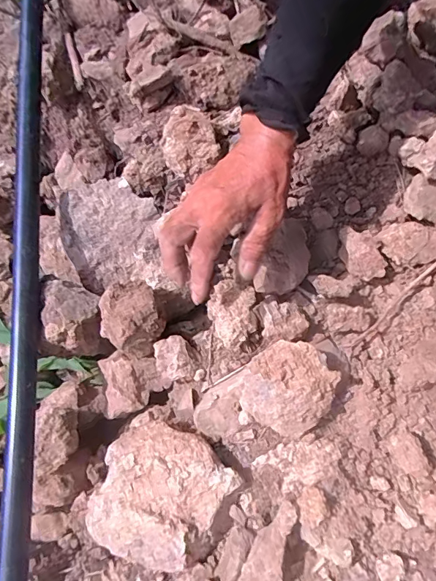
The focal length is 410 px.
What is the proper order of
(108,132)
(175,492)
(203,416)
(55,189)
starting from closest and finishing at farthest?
(175,492) → (203,416) → (108,132) → (55,189)

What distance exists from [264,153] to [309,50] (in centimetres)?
9.1

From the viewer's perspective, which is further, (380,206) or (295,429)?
(380,206)

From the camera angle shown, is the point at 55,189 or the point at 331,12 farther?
the point at 55,189

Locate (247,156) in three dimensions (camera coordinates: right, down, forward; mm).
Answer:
(27, -116, 356)

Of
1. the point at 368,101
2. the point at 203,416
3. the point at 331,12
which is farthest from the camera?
the point at 368,101

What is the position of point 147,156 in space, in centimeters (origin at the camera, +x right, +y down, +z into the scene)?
(-8.4, -16.4, 50.9)

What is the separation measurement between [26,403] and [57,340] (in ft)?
0.239

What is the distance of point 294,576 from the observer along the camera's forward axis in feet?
1.247

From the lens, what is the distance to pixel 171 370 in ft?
1.508

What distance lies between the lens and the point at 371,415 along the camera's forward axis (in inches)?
15.95

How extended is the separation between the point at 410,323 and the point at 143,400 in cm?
31.9

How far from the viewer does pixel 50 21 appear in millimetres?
632

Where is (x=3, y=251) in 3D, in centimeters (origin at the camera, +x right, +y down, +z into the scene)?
(-38.3, -7.1, 77.8)

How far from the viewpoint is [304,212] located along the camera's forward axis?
1.591 ft

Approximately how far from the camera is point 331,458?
15.71 inches

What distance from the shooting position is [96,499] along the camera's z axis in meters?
0.408

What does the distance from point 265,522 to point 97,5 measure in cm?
68.9

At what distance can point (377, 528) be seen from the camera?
0.382 m

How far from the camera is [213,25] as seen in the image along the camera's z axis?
50.3 centimetres

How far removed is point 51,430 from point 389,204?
1.583ft

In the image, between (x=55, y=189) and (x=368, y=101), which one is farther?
(x=55, y=189)

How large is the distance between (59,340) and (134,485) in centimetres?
18.4
